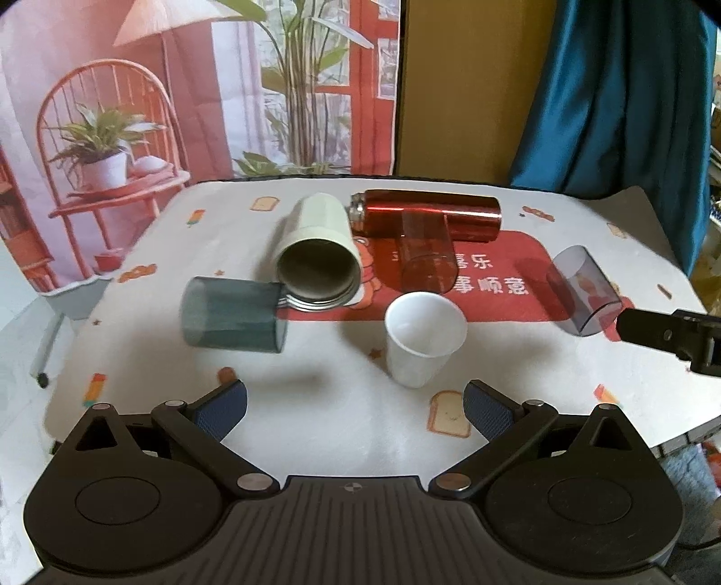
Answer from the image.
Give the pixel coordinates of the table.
<316, 428>
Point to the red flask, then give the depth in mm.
<473, 218>, 408 mm
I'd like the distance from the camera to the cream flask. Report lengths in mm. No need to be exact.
398 mm.
